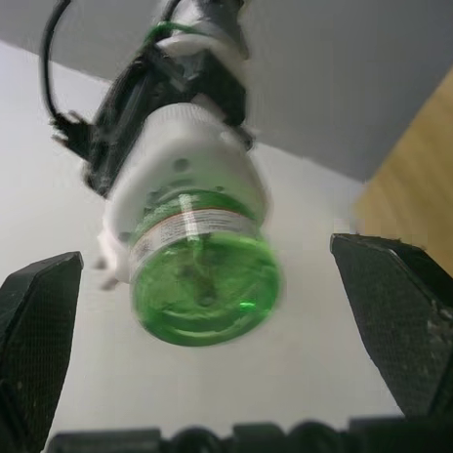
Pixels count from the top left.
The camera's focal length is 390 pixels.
Question: For this image, determine the depth of the small green liquid bottle @ (204, 273). (in mm)
Answer: Around 116 mm

Question: Please work out how wide the small green liquid bottle @ (204, 273) is. (in mm)
Answer: Around 43 mm

